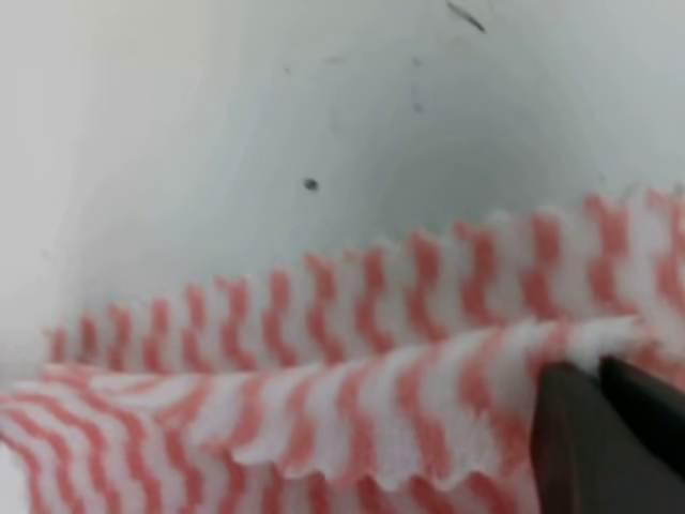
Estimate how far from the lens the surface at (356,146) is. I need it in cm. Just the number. 18.1
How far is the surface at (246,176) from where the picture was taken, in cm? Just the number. 19.6
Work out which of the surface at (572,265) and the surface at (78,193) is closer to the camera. surface at (572,265)
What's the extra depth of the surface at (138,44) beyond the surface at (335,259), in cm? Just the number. 4.4
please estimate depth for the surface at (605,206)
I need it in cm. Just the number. 14.8
